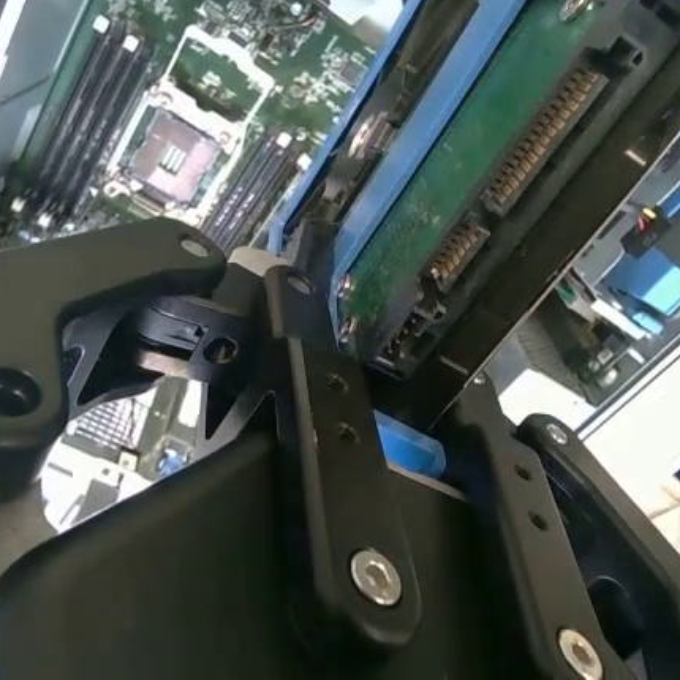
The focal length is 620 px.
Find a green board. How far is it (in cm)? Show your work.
Position in the image: (530, 62)
Opposite edges: (354, 317), (560, 17)
Apparent span = √((560 - 354)² + (317 - 17)²) = 364 px
Actual span ≈ 6.1 cm
Distance = focal length × actual span / apparent span = 620 × 6.1 / 364 = 10.4 cm
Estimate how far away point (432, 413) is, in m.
0.11
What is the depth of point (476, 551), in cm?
8.4
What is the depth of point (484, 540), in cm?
8.4
